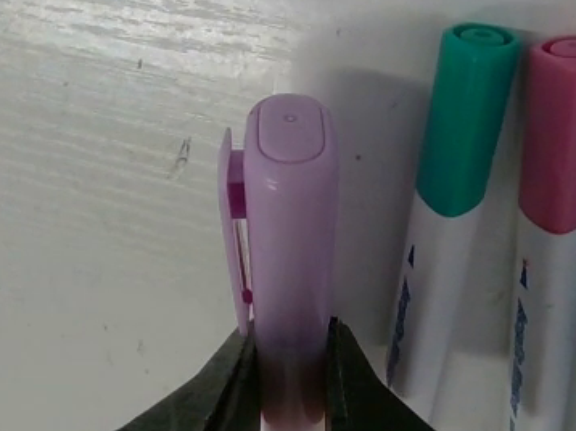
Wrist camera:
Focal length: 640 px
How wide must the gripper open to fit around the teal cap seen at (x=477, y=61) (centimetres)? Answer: 1.2cm
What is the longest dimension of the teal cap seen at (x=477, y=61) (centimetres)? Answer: 3.2cm
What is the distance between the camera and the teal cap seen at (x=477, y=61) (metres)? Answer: 0.096m
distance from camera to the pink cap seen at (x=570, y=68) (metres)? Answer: 0.094m
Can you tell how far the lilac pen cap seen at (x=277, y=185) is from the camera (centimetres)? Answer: 9.3cm
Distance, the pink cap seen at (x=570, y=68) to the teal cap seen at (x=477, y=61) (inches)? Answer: 0.5in
